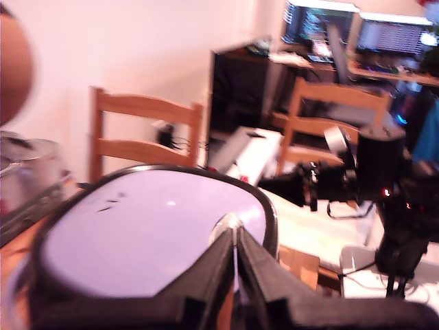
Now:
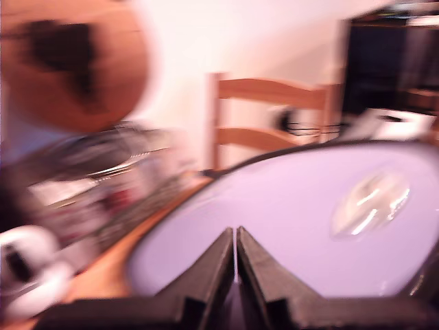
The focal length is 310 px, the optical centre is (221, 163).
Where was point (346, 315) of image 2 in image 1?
on the gripper
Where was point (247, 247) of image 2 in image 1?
on the gripper
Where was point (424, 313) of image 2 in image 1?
on the gripper
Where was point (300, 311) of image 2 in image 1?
on the gripper
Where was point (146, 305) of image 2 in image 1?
on the gripper
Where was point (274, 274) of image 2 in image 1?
on the gripper
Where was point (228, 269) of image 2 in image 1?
on the gripper
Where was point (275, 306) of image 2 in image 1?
on the gripper
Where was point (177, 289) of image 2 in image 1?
on the gripper
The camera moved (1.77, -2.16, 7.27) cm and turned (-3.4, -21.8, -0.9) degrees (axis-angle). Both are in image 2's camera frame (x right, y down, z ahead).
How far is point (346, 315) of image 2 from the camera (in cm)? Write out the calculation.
In image 1: it moves with the camera, so can't triangulate
Depth by eye ≈ 5.2 cm
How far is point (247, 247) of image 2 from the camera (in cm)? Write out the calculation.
In image 1: it moves with the camera, so can't triangulate
Depth by eye ≈ 10.9 cm
